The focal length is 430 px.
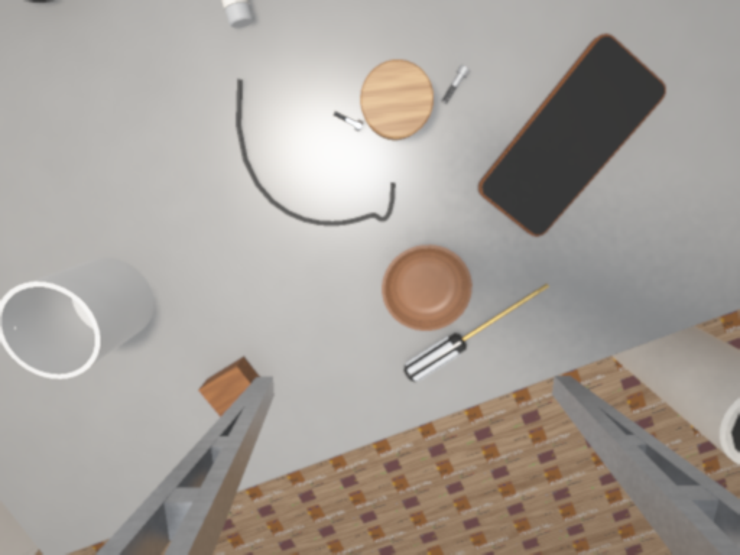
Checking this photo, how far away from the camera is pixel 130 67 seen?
0.338 metres

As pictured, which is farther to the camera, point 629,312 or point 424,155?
point 629,312

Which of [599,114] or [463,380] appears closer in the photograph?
[599,114]

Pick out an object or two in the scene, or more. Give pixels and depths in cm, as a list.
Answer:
- bowl (427,288): 37.5 cm
- block (227,385): 38.6 cm
- screwdriver (453,346): 37.3 cm
- bolt (349,120): 33.7 cm
- phone (573,135): 33.4 cm
- cylinder (396,99): 29.9 cm

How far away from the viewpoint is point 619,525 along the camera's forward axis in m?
1.570

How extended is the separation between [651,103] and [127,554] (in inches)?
15.76

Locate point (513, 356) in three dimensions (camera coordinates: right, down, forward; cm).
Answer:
(13.1, 7.2, 39.3)

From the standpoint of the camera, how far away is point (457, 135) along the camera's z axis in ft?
1.129

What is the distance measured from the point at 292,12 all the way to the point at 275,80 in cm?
5.0

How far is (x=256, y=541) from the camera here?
164.0cm

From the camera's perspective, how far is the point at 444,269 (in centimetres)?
37.0

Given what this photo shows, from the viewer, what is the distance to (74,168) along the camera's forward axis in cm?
36.0

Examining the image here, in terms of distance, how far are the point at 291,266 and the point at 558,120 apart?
0.804ft

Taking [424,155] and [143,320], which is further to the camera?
[143,320]

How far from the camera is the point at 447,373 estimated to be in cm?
40.0

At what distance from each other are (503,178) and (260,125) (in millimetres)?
199

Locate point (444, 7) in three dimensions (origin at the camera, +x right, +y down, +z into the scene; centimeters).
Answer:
(5.5, -20.0, 32.1)

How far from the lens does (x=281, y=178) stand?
0.357 meters
